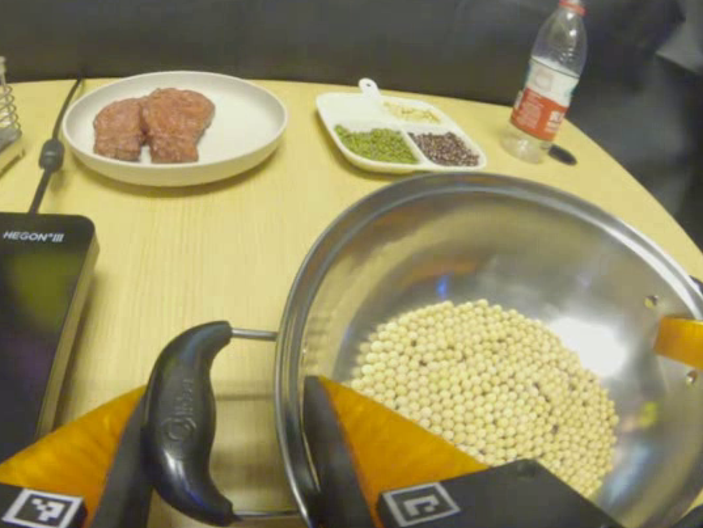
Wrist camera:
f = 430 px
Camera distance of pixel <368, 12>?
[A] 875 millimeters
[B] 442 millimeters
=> B
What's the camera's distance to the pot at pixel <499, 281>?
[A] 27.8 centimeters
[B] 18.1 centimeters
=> A
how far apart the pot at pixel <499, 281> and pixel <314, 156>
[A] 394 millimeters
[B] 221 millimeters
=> B
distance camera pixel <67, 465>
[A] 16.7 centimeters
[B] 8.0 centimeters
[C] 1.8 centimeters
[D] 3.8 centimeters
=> B
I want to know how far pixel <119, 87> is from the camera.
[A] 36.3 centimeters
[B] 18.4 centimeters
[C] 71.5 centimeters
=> A
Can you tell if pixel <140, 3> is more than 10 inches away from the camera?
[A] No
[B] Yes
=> B
